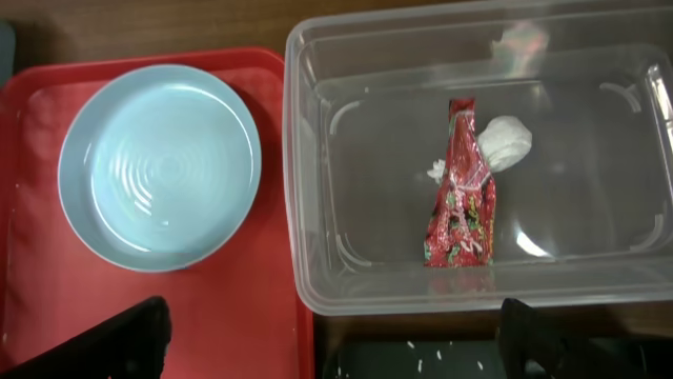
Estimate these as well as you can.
Query: Compare the depth of the red wrapper at (459, 238) and the pale blue bowl at (160, 164); which is closer to the camera? Tell me briefly.
Result: Closer: the red wrapper
Query: Before the grasp: does the pale blue bowl at (160, 164) fit within a 0.3 m grip aperture?
Result: yes
Query: Looking at the picture, what's the actual width of the white tissue at (506, 138)? Answer in meters. Answer in a sentence.
Result: It's about 0.041 m across.
Query: How far from the camera would you say the white tissue at (506, 138) is? Answer in meters. Tell me briefly.
Result: Somewhere near 0.268 m.
